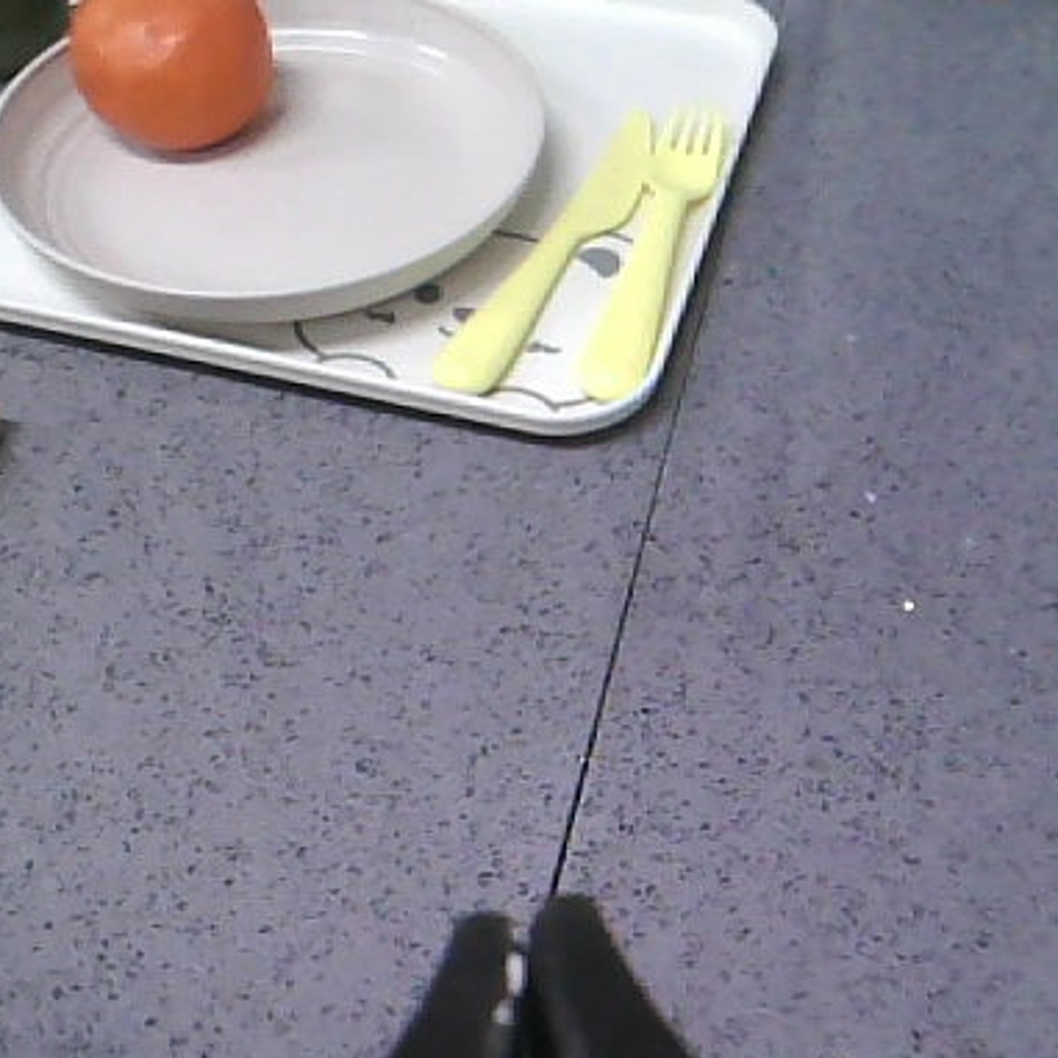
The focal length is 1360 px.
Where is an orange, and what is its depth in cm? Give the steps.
Location: (179, 70)
Endpoints: (76, 76), (273, 76)
Span in the image = 273 - 76 = 197 px
Physical span ~ 6.9 cm
Depth = focal length * physical span / span in the image = 1360 * 6.9 / 197 = 47.6 cm
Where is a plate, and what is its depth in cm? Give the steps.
Location: (390, 154)
Endpoints: (9, 217), (542, 107)
Span in the image = sqrt((542 - 9)**2 + (217 - 107)**2) = 544 px
Physical span ~ 19.4 cm
Depth = focal length * physical span / span in the image = 1360 * 19.4 / 544 = 48.5 cm
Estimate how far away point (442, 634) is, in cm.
38.5
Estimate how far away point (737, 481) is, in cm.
42.2
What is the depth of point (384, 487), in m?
0.42
